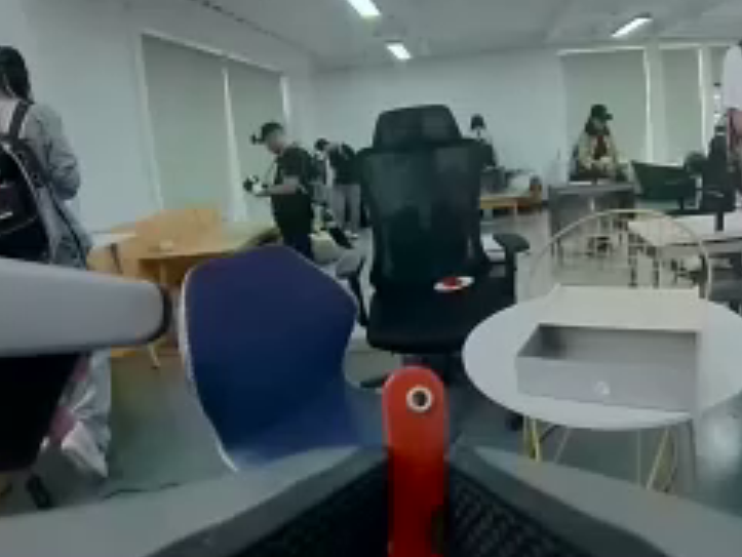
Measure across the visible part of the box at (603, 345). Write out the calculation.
Actual span ≈ 25.2 cm
Opposite edges: (529, 340), (698, 353)
Apparent span = sqrt((698 - 529)^2 + (353 - 340)^2) = 169 px
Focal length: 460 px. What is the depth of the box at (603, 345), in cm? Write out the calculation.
Depth = focal length * actual span / apparent span = 460 * 25.2 / 169 = 68.6 cm
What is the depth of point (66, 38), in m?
2.448
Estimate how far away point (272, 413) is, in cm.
98.8
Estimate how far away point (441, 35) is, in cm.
497.3
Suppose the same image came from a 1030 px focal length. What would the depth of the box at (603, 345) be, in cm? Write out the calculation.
Depth = focal length * actual span / apparent span = 1030 * 25.2 / 169 = 153.6 cm
